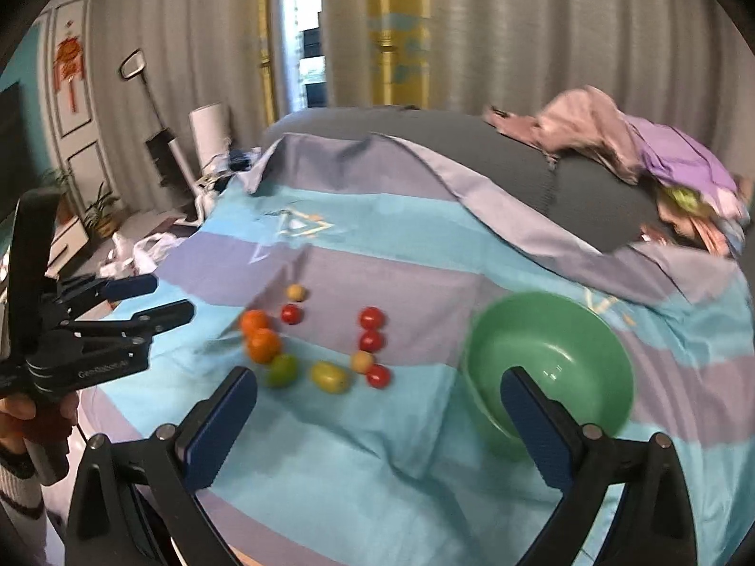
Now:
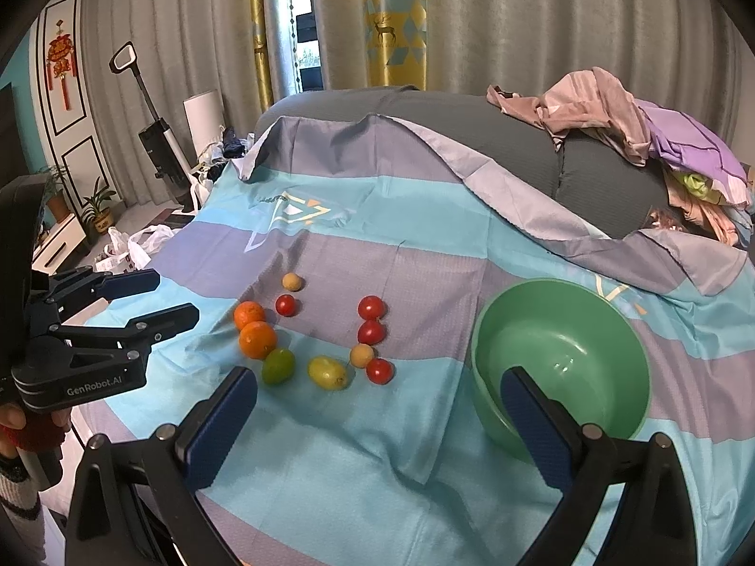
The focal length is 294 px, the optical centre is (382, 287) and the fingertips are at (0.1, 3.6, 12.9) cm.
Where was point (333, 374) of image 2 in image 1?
[335, 379]
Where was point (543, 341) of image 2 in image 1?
[533, 350]
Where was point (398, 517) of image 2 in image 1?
[394, 510]
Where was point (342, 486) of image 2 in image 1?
[341, 481]
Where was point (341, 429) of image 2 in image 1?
[341, 429]
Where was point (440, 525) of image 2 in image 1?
[434, 518]
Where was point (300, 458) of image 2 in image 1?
[301, 454]
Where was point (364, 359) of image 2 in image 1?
[364, 365]
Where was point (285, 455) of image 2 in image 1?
[286, 451]
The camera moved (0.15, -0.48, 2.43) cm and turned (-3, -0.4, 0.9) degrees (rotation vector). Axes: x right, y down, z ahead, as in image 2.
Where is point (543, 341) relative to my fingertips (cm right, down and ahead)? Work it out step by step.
Same point in image 1: (533, 350)
Lens distortion: too large to triangulate
Estimated depth ≈ 30.9 cm
Right of the camera ≈ 19.3 cm
Down from the camera ≈ 6.5 cm
Offset = (right, down, depth) - fingertips = (19.3, 6.5, 30.9) - (0.1, 3.6, 12.9) = (19.2, 2.9, 18.0) cm
Would closing now pinch that exact spot? no
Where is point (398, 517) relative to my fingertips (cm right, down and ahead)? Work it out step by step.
Same point in image 1: (394, 510)
Lens distortion: too large to triangulate
Estimated depth ≈ 18.1 cm
Right of the camera ≈ 1.3 cm
Down from the camera ≈ 18.5 cm
Offset = (right, down, depth) - fingertips = (1.3, 18.5, 18.1) - (0.1, 3.6, 12.9) = (1.2, 14.9, 5.2) cm
Would closing now pinch that exact spot? no
